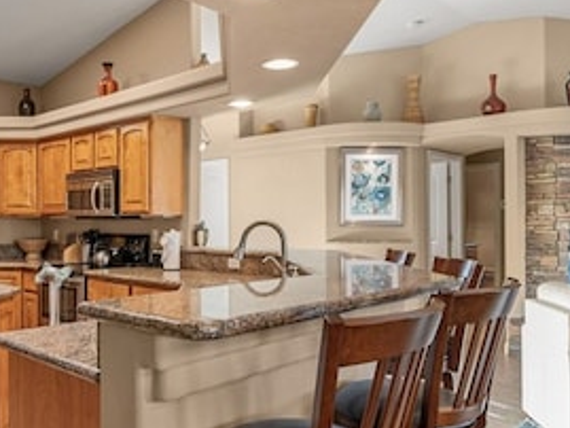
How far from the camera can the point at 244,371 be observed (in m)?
1.47

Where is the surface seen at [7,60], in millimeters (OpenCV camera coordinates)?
(-2945, -1612, 5751)

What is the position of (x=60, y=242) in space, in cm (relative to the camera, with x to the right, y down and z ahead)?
(-257, 33, 619)

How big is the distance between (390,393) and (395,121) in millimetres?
5977

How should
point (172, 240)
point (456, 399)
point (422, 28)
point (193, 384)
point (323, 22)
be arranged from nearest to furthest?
point (193, 384) < point (456, 399) < point (323, 22) < point (172, 240) < point (422, 28)

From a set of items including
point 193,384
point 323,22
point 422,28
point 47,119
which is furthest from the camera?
point 422,28

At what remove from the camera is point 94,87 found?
226 inches

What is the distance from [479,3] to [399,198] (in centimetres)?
214

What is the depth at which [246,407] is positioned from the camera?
1.61 metres

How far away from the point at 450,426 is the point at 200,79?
9.55ft

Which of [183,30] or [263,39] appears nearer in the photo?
[263,39]

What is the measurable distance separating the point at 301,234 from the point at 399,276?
490 cm

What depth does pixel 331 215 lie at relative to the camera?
6.84 m

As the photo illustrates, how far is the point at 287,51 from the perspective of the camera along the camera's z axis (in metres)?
3.01

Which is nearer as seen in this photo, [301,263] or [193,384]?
[193,384]

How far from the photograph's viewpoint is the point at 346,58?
291 inches

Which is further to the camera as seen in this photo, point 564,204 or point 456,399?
point 564,204

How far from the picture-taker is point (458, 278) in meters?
2.59

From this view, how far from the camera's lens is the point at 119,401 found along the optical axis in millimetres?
1295

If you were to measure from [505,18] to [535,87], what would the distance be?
0.80 meters

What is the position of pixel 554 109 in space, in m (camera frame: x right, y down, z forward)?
(2.55, -1.00, 5.97)

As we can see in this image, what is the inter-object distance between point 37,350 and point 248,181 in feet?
19.8

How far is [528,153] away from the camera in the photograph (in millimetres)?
6290
